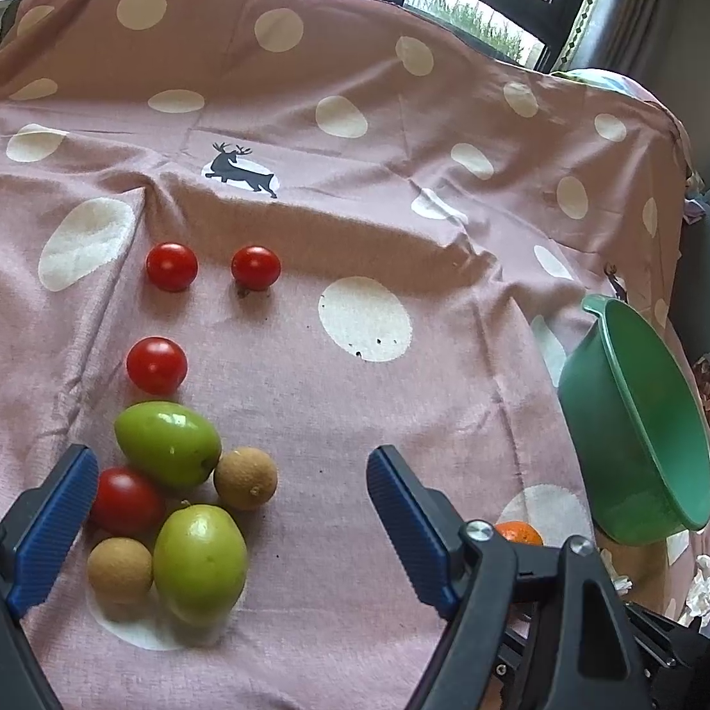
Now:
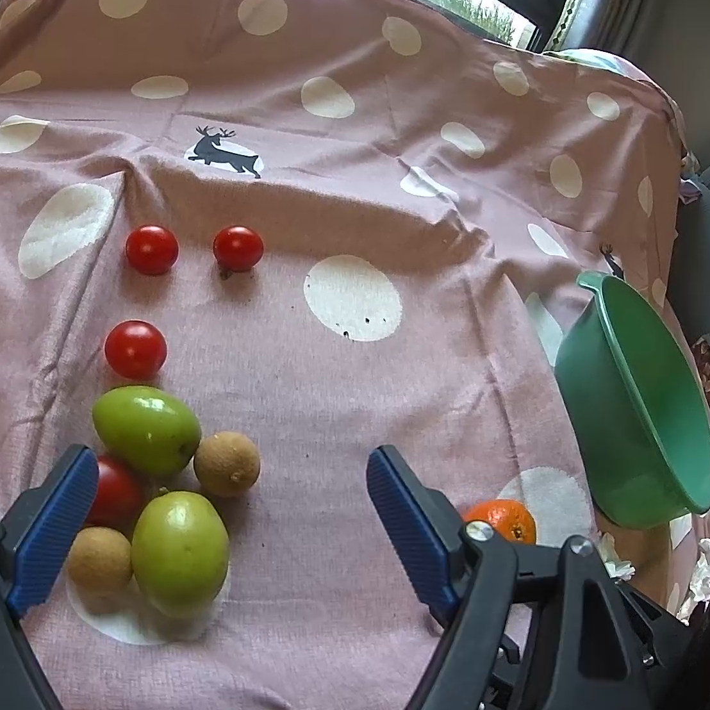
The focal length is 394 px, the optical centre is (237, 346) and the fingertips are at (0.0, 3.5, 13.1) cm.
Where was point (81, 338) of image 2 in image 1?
[104, 352]
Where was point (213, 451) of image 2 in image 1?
[234, 466]
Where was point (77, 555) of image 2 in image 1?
[100, 565]
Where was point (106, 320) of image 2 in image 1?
[127, 335]
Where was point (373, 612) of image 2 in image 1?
[382, 622]
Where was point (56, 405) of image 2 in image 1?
[80, 418]
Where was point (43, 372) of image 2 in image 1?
[68, 385]
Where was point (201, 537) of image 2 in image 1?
[222, 548]
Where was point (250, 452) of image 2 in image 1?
[268, 467]
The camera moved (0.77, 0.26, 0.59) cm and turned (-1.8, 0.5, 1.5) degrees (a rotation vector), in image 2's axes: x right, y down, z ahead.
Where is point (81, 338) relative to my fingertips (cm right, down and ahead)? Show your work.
Same point in image 1: (104, 352)
Lens distortion: too large to triangulate
Depth ≈ 16.6 cm
Right of the camera ≈ -6.9 cm
Down from the camera ≈ -0.3 cm
Offset = (right, down, depth) − fingertips = (-6.9, -0.3, 16.6) − (0.0, 3.5, 13.1) = (-6.9, -3.8, 3.5) cm
Between the fingers? no
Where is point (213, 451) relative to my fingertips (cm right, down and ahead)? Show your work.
Same point in image 1: (234, 466)
Lens distortion: small
With the camera's turn undone = (234, 466) rotated by (1.8, -0.5, -1.5) degrees = (234, 453)
Disparity in x = 234 − 213 = 21 px
Pixels from centre = 234 − 237 = -3 px
Depth = (focal length × move right − pixels from centre × move ahead) ÷ disparity = (394 × 0.77 − (-3) × 0.59) ÷ 21 = (303.38 − (-1.77)) ÷ 21 = 305.15 ÷ 21 = 14.5 cm
Right of the camera = (x − centre x) × depth ÷ focal length = (213 − 237) × 14.5 ÷ 394 = -0.9 cm
Down from the camera = (y − centre y) × depth ÷ focal length = (451 − 346) × 14.5 ÷ 394 = 3.9 cm
Offset = (right, down, depth) − fingertips = (-0.9, 3.9, 14.5) − (0.0, 3.5, 13.1) = (-0.9, 0.4, 1.4) cm
Between the fingers? maybe
